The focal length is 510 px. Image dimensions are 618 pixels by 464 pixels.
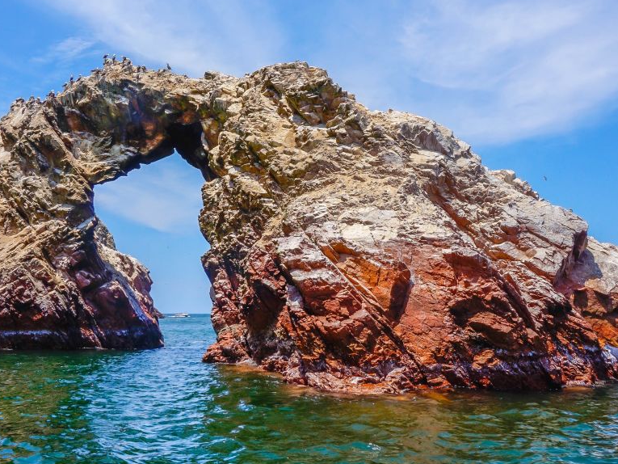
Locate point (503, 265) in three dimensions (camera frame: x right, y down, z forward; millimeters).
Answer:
(7400, 1282, 19790)

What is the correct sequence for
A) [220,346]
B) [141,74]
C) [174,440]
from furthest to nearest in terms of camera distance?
[141,74], [220,346], [174,440]

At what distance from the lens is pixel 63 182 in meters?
31.0

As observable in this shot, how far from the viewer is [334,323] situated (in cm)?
1686

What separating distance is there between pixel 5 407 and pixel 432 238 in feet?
45.5

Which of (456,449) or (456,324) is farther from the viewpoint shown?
(456,324)

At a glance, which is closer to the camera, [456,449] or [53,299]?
[456,449]

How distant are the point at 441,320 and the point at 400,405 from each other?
3890mm

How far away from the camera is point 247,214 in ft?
81.1

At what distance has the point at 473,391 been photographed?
15.7m

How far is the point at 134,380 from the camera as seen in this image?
63.1 ft

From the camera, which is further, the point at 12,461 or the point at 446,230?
the point at 446,230

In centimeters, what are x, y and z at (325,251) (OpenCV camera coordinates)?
(59, 71, 1825)

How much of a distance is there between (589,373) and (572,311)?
2.23 meters

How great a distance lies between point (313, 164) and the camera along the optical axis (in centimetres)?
2210

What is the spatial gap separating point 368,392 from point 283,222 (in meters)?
8.10

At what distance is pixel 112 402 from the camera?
1466 centimetres

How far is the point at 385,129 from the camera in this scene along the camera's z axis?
22.9 m

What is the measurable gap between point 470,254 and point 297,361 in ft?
23.4

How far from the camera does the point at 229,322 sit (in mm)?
27388

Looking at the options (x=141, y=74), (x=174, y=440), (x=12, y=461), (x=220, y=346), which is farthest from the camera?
(x=141, y=74)

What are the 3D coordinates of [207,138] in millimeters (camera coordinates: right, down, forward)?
(-5974, -5462, 29614)

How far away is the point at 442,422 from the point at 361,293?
19.5ft
